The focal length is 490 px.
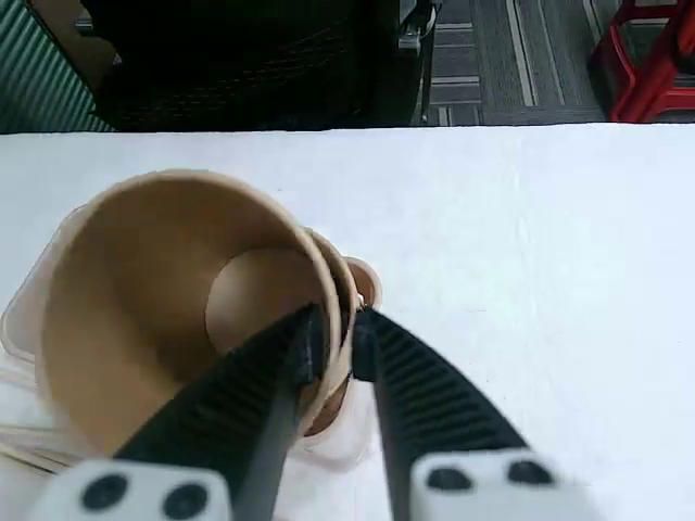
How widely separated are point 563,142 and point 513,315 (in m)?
0.173

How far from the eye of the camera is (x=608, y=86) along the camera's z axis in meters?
1.419

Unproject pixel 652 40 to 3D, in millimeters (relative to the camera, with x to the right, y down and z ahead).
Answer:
(863, -646, 1435)

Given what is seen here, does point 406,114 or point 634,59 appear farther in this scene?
point 634,59

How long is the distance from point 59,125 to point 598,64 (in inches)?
56.21

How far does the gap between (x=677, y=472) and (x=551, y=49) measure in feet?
4.931

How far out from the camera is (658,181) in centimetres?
39.8

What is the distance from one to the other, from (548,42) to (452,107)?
40.9 cm

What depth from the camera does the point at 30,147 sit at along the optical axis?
1.617ft

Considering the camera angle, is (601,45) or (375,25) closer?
(375,25)

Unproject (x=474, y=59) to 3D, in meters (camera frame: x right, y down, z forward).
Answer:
(0.360, -0.627, 1.525)

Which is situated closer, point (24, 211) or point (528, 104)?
point (24, 211)

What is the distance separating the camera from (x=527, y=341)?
0.343 m

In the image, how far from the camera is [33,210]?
0.452 m

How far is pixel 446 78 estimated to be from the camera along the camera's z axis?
149.0 centimetres

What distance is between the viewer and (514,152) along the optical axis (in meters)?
0.427

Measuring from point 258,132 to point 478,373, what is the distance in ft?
0.984

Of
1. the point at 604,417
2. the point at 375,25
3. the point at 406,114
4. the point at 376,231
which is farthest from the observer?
the point at 406,114

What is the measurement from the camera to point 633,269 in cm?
36.2

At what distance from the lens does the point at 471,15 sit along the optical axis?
1626mm

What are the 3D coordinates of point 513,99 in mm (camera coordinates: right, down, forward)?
(451, -470, 1428)

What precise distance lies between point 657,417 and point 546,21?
1.596m

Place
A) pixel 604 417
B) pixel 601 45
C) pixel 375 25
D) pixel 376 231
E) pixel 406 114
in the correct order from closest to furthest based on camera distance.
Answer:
pixel 604 417 → pixel 376 231 → pixel 375 25 → pixel 406 114 → pixel 601 45
